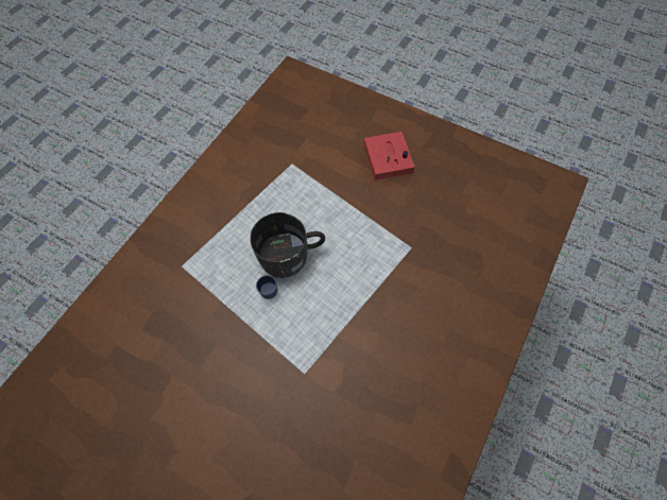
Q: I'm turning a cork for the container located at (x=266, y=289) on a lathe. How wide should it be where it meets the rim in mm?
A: about 34 mm
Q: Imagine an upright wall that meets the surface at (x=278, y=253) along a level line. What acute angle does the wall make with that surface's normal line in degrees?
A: about 0 degrees
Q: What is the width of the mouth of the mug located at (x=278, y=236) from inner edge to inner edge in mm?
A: about 96 mm
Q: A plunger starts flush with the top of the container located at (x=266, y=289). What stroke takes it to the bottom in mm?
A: about 27 mm
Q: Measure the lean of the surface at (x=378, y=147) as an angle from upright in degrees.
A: about 90 degrees
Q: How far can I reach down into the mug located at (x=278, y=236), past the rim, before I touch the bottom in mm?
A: about 72 mm
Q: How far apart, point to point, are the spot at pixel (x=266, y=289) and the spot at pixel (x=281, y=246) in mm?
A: about 89 mm
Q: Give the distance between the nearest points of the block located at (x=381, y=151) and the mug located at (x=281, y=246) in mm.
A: about 187 mm
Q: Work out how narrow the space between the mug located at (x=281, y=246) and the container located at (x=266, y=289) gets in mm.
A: about 8 mm
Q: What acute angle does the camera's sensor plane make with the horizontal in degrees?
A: about 26 degrees
